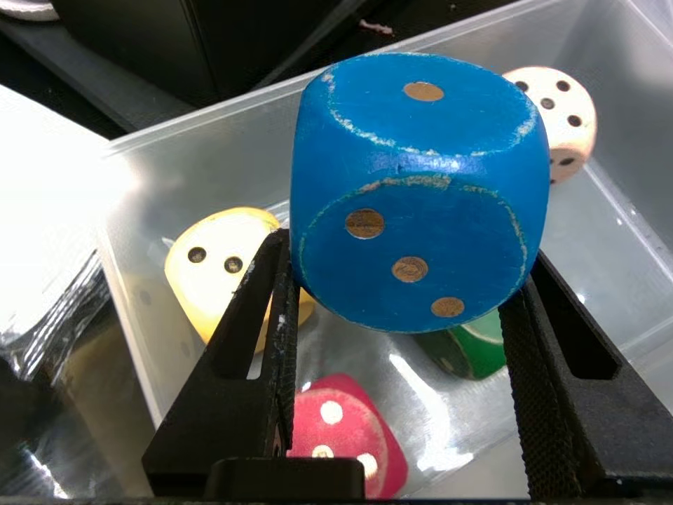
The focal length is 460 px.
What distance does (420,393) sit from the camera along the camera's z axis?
22.8 centimetres

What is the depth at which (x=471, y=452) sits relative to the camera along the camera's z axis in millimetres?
220

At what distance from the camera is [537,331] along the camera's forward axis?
100 millimetres

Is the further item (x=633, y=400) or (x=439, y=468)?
(x=439, y=468)

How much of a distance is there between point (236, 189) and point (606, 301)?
20.6 cm

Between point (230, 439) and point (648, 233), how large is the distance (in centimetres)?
27.0

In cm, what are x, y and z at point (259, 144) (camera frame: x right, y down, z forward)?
(-3.7, -5.3, 22.6)

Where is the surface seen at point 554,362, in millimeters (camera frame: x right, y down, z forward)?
(44, 22, 91)

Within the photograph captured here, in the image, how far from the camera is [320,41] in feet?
1.002

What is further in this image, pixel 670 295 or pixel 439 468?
pixel 670 295

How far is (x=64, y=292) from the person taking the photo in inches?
8.90

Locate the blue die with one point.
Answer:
[420, 189]

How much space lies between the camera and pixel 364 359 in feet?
0.764

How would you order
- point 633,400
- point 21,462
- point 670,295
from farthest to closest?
point 670,295, point 21,462, point 633,400

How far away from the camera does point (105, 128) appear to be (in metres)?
0.278

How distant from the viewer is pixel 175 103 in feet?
0.913

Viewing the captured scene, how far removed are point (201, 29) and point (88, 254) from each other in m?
0.123

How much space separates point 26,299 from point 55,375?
0.134 feet
